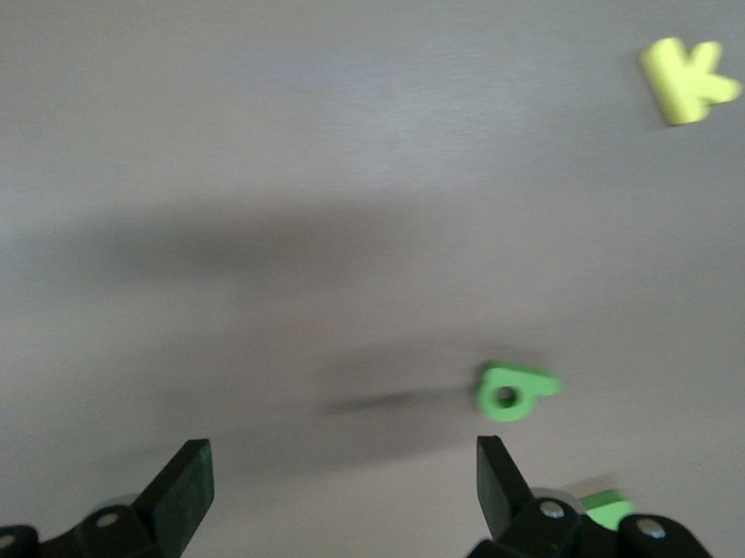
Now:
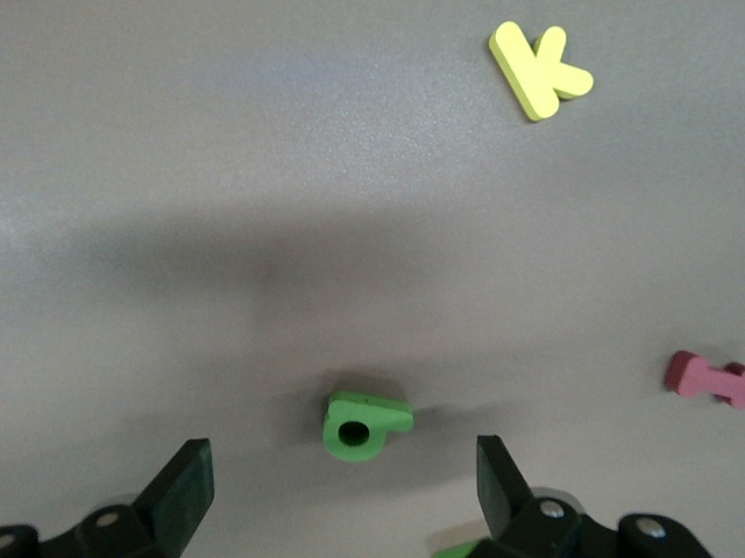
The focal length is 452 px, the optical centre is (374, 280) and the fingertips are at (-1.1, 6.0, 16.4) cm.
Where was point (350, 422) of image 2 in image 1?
[505, 386]
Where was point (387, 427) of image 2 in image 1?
[535, 391]
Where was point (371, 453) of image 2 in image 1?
[523, 414]
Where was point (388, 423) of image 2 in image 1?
[536, 388]
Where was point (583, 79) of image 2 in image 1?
[729, 88]
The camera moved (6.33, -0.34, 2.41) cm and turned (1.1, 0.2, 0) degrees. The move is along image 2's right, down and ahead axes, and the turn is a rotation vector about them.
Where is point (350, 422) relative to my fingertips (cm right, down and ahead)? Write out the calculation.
Same point in image 1: (505, 386)
Lens distortion: small
Corrected for the turn = (505, 386) rotated by (-1.1, -0.2, 0) degrees = (504, 395)
Disparity in x = 504 - 350 = 154 px
Pixels from centre = 504 - 374 = 130 px
Depth = (focal length * move right - pixels from centre * move ahead) / disparity = (452 * 6.33 - 130 * 2.41) / 154 = (2861.16 - 313.3) / 154 = 2547.86 / 154 = 16.5 cm
Right of the camera = (x - centre x) * depth / focal length = (350 - 374) * 16.5 / 452 = -0.9 cm
Down from the camera = (y - centre y) * depth / focal length = (422 - 280) * 16.5 / 452 = 5.2 cm
From the fingertips = (right, down, depth) - fingertips = (-0.9, 5.2, 16.5) - (-1.1, 6.0, 16.4) = (0.2, -0.8, 0.1) cm
Between the fingers? yes
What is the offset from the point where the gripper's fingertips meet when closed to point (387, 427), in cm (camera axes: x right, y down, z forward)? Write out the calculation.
Same point in image 1: (535, 391)
Lens distortion: small
Corrected for the turn = (535, 391) rotated by (-1.1, -0.2, 0) degrees = (534, 400)
Disparity in x = 534 - 387 = 147 px
Pixels from centre = 534 - 374 = 160 px
Depth = (focal length * move right - pixels from centre * move ahead) / disparity = (452 * 6.33 - 160 * 2.41) / 147 = (2861.16 - 385.6) / 147 = 2475.56 / 147 = 16.8 cm
Right of the camera = (x - centre x) * depth / focal length = (387 - 374) * 16.8 / 452 = 0.5 cm
Down from the camera = (y - centre y) * depth / focal length = (427 - 280) * 16.8 / 452 = 5.5 cm
From the fingertips = (right, down, depth) - fingertips = (0.5, 5.5, 16.8) - (-1.1, 6.0, 16.4) = (1.6, -0.5, 0.4) cm
Between the fingers? yes
